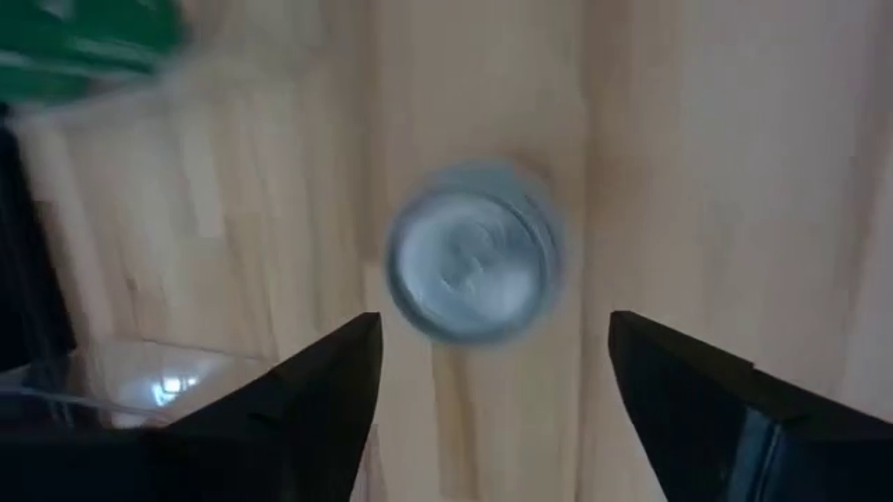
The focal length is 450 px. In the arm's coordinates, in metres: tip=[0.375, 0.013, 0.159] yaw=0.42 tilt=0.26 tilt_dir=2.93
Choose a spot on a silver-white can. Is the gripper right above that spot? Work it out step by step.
Silver-white can: at (476, 248)
Going straight down, the gripper lands at: (505, 294)
Error right in the image ~ -0.010 m
Error up in the image ~ 0.015 m
Image right, in the arm's axes = (cos(yaw), sin(yaw)) = (cos(0.42), sin(0.42)) = (0.913, 0.408)
Image up, in the arm's axes = (-sin(yaw), cos(yaw)) = (-0.408, 0.913)
Move = error right * image right + error up * image up = -0.010 * (0.913, 0.408) + 0.015 * (-0.408, 0.913) = (-0.015, 0.010) m
Target = tip + move = (0.375, 0.013) + (-0.015, 0.010) = (0.360, 0.023) m
Distance to move = sqrt((-0.015)**2 + 0.010**2) = 0.018 m
Lined up (within 0.02 m)? 0.018 < 0.02, so yes
